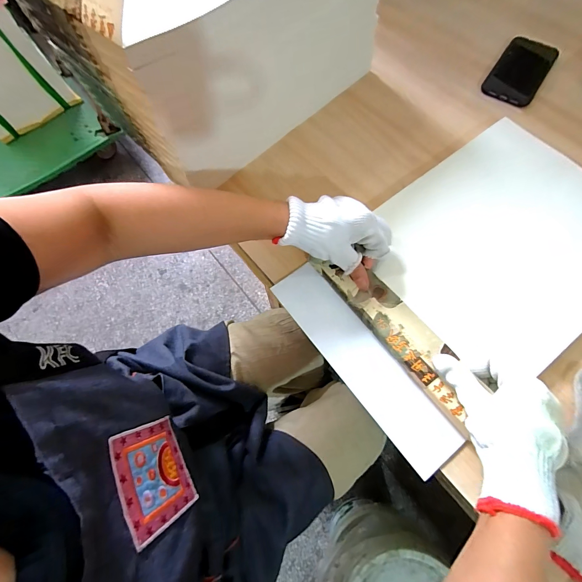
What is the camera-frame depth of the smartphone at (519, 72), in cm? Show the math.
Edges: (537, 41), (501, 101)
Actual size across the line of sight ≈ 11.4 cm
Apparent size = √((537 - 501)² + (101 - 41)²) = 70 px
Focal length ≈ 320 px
Distance from the camera = focal length · actual size / apparent size = 320 · 11.4 / 70 = 52.1 cm
